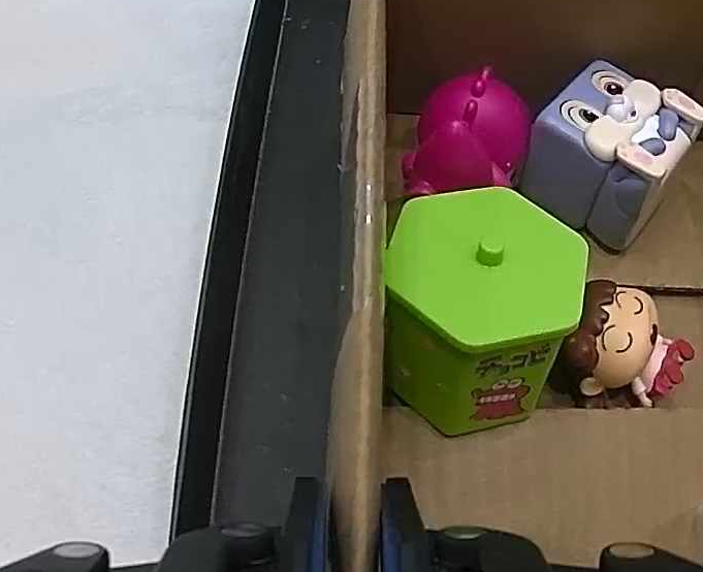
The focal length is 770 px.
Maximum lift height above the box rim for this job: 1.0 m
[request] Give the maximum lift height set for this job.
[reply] 1.0 m
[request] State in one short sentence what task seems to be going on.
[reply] The gripper seems to be picking toys from, or placing them into, a cardboard box.
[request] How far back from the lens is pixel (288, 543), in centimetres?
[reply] Approximately 10.9 centimeters
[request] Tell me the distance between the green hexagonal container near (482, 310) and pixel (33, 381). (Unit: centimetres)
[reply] Approximately 15.0 centimeters
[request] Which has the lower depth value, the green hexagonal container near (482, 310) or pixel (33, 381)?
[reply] The green hexagonal container near (482, 310)
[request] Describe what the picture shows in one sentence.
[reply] A cardboard box beside a white surface holds a green hexagonal container, a magenta figure, a blue-grey blocky animal toy and a small brown-haired doll figure, with a gripper at the bottom edge.
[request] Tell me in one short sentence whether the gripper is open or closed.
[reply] The gripper is slightly open, with a gap between its fingers.
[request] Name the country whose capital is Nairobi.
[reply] Kenya
